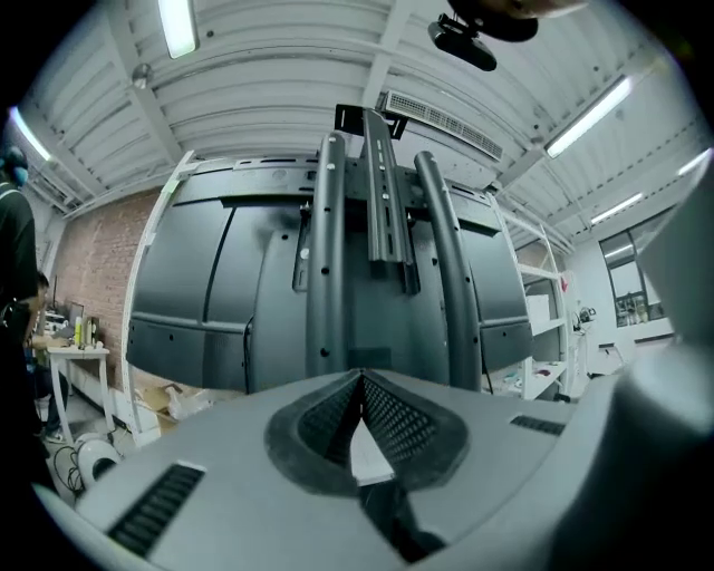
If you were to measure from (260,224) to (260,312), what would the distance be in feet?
0.681

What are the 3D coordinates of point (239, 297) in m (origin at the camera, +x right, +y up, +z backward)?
(-0.223, -0.021, -0.282)

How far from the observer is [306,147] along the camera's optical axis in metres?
1.427

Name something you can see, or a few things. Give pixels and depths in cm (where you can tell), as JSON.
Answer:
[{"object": "uprights", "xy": [326, 268], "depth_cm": 19.6}, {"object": "person", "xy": [18, 268]}]

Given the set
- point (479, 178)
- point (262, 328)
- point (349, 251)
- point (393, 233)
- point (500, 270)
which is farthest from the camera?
point (479, 178)

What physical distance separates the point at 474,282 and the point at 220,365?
1.927 ft

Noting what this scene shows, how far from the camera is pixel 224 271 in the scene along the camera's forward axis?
0.292m

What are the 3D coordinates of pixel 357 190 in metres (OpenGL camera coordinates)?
(0.001, 0.187, -0.302)

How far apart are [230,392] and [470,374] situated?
38.5 cm

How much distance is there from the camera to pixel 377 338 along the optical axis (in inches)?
10.62

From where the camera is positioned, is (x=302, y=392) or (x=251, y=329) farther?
(x=251, y=329)

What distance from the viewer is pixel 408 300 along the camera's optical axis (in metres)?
0.302

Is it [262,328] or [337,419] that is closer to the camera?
[337,419]

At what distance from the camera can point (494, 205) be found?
93.0 centimetres

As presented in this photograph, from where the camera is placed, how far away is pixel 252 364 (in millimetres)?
231

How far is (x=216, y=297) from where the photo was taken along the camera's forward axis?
27.4 cm

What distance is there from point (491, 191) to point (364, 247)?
87.27 inches

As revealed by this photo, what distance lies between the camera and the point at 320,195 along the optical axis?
0.229 meters
